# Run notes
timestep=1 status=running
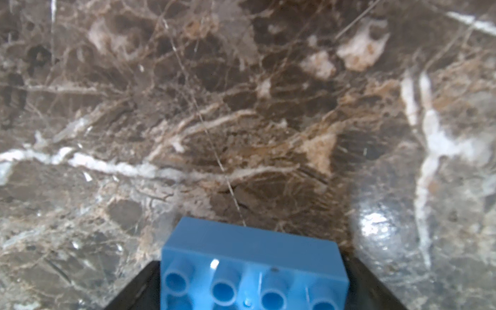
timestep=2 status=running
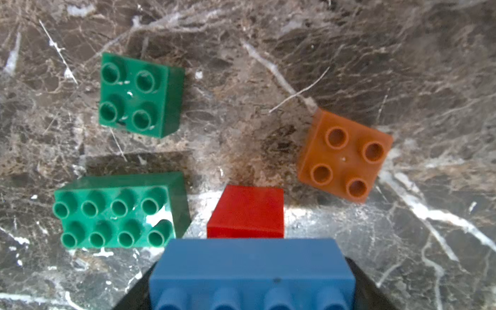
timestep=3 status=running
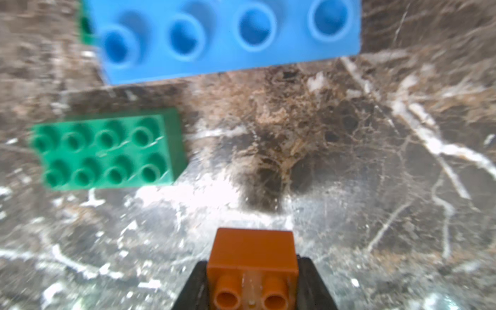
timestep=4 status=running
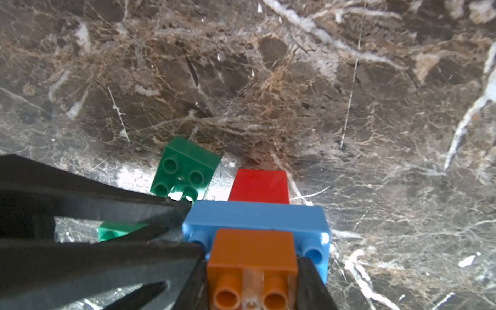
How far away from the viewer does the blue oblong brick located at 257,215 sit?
112 millimetres.
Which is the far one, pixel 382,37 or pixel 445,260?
Pixel 445,260.
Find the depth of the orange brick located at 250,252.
91 millimetres.
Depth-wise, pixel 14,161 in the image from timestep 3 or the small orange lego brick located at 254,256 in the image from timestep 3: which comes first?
The small orange lego brick located at 254,256 in the image from timestep 3.
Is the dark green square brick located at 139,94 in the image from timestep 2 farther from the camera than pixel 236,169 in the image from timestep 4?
No.
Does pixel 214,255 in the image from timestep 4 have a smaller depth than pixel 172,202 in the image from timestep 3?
Yes.
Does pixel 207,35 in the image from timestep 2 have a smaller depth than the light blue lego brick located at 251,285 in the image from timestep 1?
No.
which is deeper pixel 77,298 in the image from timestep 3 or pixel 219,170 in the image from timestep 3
Pixel 77,298 in the image from timestep 3.
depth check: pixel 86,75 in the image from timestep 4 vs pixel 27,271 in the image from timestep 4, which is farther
Pixel 86,75 in the image from timestep 4.
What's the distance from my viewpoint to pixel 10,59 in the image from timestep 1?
94 millimetres.
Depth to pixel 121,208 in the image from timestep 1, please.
107 millimetres.
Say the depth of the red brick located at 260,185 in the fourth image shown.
143 millimetres.
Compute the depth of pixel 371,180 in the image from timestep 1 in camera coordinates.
89 millimetres.
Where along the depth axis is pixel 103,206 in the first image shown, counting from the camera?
108 millimetres.
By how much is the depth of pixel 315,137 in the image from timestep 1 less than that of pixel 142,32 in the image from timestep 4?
51 millimetres.
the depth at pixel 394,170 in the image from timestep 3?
122 millimetres.
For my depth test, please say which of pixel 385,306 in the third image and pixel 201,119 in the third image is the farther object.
Pixel 385,306 in the third image.
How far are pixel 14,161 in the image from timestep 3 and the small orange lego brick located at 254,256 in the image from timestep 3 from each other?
152 millimetres.
